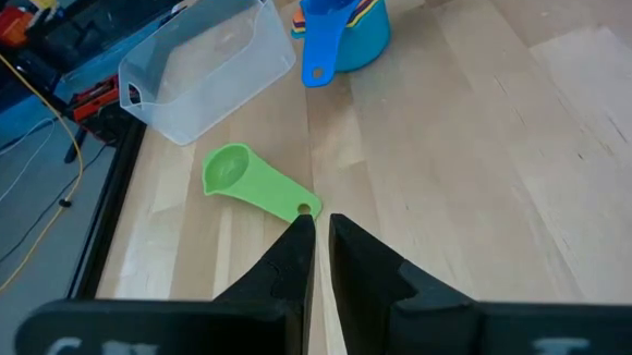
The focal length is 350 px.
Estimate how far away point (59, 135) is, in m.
2.902
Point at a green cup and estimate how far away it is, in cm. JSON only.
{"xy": [251, 180], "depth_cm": 29.9}
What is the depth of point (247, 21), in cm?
53.4
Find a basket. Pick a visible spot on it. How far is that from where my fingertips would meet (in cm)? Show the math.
Where the fingertips would meet: pixel (319, 228), depth ≈ 11.0 cm
Basket: pixel (207, 59), depth ≈ 52.4 cm
Forward = object depth - fingertip depth = 52.4 - 11.0 = 41.4 cm
Right of the fingertips ≈ -12.8 cm
Down from the fingertips ≈ -17.8 cm
Distance = √(forward² + right² + down²) = √(41.4² + (-12.8)² + (-17.8)²) = 46.8 cm
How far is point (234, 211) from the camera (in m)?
0.323
